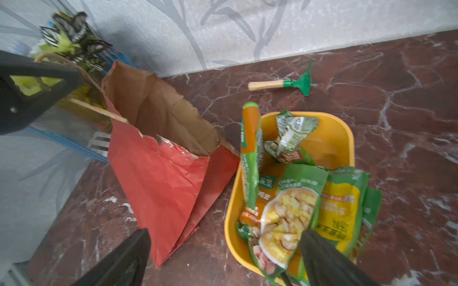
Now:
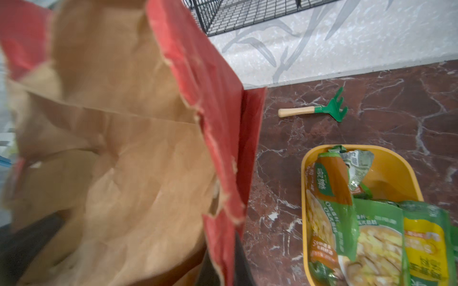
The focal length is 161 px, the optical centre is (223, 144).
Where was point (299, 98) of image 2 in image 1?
[273, 73]
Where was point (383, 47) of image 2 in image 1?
[366, 18]
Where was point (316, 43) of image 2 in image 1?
[293, 13]
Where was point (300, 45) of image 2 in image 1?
[277, 16]
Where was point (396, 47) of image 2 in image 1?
[380, 18]
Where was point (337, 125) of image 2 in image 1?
[304, 99]
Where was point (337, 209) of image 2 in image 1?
[248, 159]
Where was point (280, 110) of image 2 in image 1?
[249, 83]
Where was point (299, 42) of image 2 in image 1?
[275, 12]
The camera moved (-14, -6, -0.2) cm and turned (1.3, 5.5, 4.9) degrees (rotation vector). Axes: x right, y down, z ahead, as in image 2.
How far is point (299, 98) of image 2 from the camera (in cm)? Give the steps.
Same point in image 1: (273, 73)
Lens distortion: small, but non-square pixels can throw off triangulation
Depth by eye ≈ 47.2 cm
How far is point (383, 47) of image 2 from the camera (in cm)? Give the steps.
Same point in image 1: (366, 18)
Lens distortion: small, but non-square pixels can throw off triangulation
Depth by eye ≈ 41.3 cm
